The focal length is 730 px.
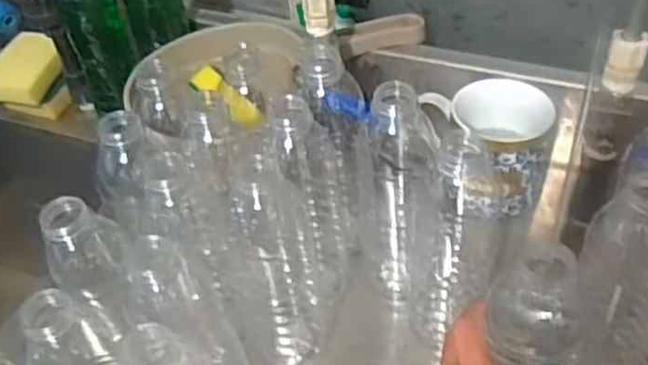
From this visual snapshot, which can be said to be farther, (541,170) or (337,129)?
(541,170)

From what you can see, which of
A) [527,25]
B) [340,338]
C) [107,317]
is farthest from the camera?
[527,25]

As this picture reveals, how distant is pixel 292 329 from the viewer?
0.60m

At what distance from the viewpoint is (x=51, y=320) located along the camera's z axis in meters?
0.41

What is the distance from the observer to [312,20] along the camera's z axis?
24.13 inches

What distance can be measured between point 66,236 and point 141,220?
84 millimetres

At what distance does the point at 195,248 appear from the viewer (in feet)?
1.82

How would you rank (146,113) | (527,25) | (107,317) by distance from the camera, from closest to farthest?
(107,317) < (146,113) < (527,25)

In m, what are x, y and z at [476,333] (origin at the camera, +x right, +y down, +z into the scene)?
(0.093, 0.092, 0.447)

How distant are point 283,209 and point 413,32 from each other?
0.824 feet

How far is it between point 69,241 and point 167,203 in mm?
66

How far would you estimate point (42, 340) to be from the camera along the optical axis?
414 mm

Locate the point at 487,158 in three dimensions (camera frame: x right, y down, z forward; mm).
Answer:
(141, -20, 631)

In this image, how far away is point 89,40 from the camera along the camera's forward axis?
0.73 meters

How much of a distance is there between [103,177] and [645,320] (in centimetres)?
40.4

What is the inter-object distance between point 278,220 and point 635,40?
11.50 inches

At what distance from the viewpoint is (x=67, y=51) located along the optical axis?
0.77 m

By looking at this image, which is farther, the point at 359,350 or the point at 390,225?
the point at 359,350

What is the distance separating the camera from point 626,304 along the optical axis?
532 mm

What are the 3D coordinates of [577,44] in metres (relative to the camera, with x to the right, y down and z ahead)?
(0.251, -0.137, 0.726)

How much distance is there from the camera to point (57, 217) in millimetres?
457

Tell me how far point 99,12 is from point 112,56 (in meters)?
0.05

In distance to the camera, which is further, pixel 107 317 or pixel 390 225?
pixel 390 225
